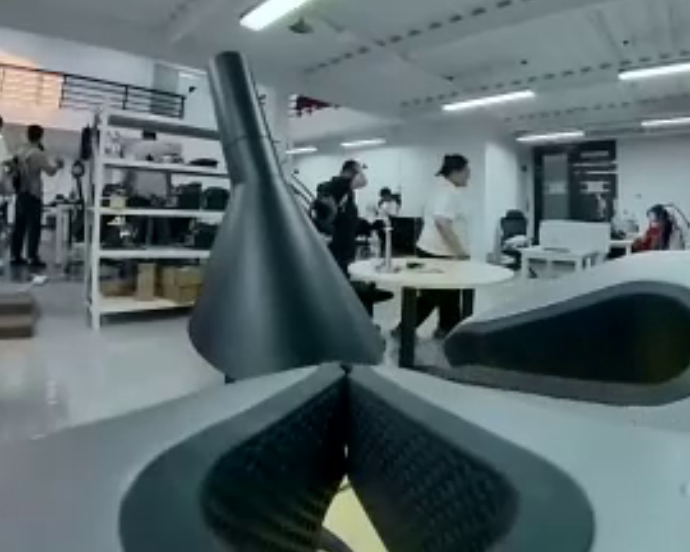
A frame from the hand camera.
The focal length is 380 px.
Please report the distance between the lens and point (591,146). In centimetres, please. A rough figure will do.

764

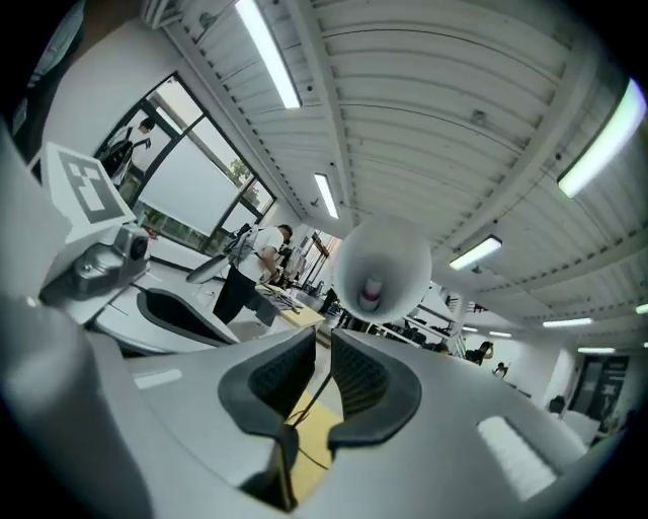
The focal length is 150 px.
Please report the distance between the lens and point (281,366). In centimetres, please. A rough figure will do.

7

